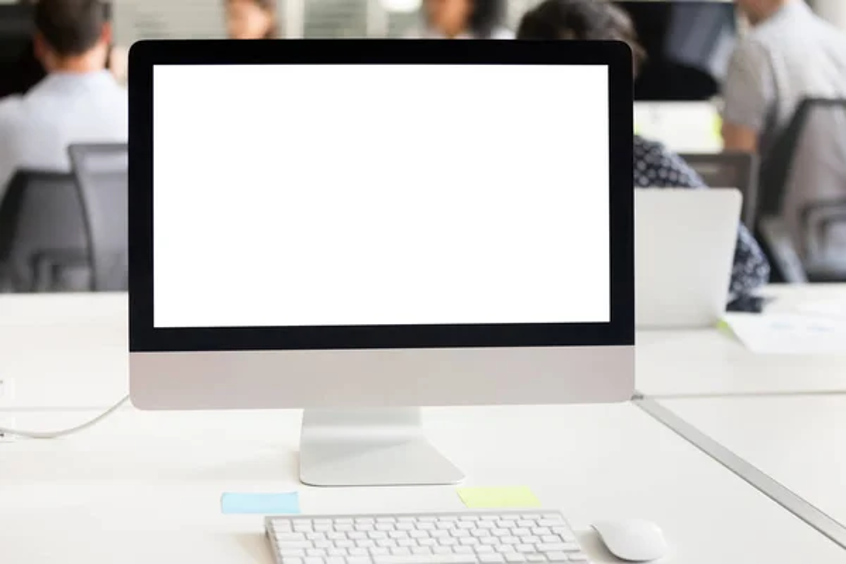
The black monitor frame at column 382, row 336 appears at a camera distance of 5.8 feet.
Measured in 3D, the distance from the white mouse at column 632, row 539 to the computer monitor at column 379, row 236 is 1.3 feet.
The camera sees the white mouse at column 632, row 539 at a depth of 5.3 feet.
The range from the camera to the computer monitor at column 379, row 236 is 5.8 feet.
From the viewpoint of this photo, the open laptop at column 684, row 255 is 8.1 feet away.
